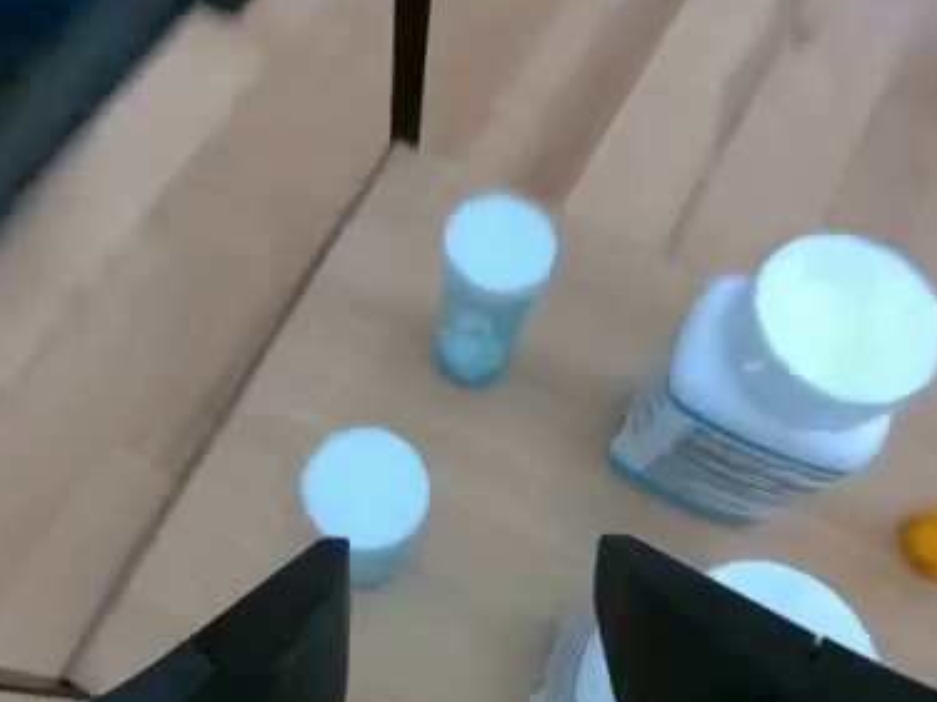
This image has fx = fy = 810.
**Which direction, right or left as seen by the camera, moves the small pale blue bottle located at <498, 226> horizontally farther from the white bottle located at <808, 348>?**
left

**If this photo were mirrored left-to-right, would the small pale blue bottle located at <498, 226> then appear to the left of the white bottle located at <808, 348>?**
no

